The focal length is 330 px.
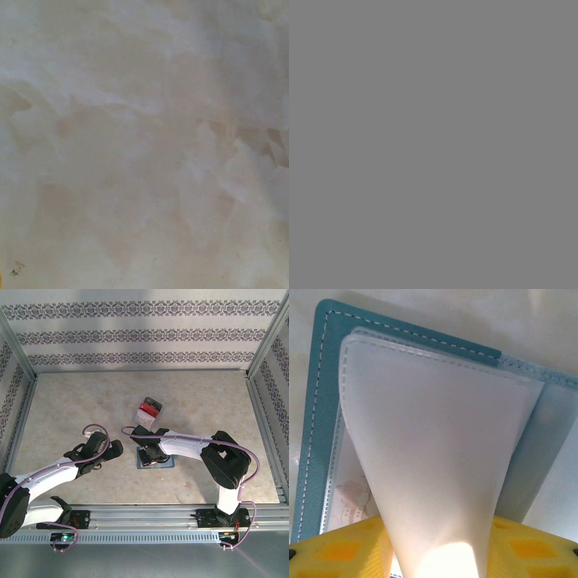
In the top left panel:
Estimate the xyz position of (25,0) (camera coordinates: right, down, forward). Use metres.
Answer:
(-0.051, -0.062, 0.146)

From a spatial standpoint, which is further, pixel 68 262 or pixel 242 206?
pixel 242 206

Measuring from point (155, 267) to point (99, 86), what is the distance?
0.086 m

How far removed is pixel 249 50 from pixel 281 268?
0.394ft

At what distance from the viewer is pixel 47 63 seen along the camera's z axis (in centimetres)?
14.6

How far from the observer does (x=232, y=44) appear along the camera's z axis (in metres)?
0.180

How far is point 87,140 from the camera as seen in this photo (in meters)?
0.147

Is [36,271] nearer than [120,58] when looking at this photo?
Yes

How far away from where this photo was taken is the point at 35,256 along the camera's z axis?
13.3 centimetres

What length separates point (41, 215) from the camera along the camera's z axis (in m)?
0.137

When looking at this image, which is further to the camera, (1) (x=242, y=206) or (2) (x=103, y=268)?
(1) (x=242, y=206)

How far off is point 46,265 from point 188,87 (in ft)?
0.344

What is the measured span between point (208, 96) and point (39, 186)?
0.093 metres

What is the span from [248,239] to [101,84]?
10.7cm

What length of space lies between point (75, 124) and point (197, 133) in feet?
0.197

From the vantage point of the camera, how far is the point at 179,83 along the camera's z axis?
16.6cm

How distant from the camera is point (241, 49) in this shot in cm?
18.2

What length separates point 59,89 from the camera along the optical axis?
0.146m

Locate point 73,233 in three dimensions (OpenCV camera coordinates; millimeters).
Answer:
(-30, 37, 140)

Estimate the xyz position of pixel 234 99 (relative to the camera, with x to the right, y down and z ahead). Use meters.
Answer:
(0.048, -0.024, 0.176)

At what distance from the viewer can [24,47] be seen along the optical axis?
14.3 centimetres
